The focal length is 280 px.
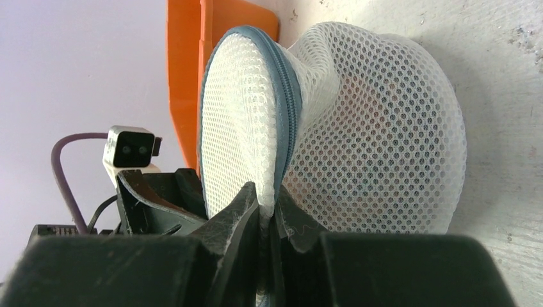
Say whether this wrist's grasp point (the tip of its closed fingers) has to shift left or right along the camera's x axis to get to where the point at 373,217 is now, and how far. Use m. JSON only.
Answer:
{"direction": "right", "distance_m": 0.063}

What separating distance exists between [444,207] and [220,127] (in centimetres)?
14.6

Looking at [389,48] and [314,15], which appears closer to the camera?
[389,48]

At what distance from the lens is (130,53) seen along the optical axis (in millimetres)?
762

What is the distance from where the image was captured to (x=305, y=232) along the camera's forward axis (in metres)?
0.080

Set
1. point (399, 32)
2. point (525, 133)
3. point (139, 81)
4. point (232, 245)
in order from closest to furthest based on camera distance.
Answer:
point (232, 245), point (525, 133), point (399, 32), point (139, 81)

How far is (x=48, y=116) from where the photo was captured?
68.5 centimetres

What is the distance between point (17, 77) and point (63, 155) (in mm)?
209

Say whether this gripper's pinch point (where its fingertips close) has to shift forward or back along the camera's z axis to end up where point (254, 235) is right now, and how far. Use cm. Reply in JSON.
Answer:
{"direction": "back", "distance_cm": 4.9}

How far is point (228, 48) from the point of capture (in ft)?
0.529

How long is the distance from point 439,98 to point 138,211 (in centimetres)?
25.3

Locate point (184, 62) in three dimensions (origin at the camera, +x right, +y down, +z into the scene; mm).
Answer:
(-194, -205, 629)

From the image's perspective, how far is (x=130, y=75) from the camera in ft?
2.500

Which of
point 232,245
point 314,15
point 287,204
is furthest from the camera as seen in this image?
point 314,15

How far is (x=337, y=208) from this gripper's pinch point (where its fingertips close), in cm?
4.6

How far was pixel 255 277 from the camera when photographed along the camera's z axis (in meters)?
0.104

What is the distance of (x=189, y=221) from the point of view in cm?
22.0

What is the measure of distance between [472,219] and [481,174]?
27 mm

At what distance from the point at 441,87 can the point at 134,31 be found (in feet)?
2.723

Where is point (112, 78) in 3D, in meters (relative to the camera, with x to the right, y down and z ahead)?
(-0.423, -0.200, 0.743)

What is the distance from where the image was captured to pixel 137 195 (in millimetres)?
244

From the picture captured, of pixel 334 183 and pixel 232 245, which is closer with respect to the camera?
pixel 232 245

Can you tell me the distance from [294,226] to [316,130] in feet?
0.289

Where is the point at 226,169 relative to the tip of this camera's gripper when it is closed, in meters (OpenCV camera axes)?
(-0.026, -0.007, 0.041)

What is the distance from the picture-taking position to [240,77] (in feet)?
0.485

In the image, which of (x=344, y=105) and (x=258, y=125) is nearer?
(x=258, y=125)

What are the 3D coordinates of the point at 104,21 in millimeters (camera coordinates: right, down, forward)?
(-441, -353, 736)
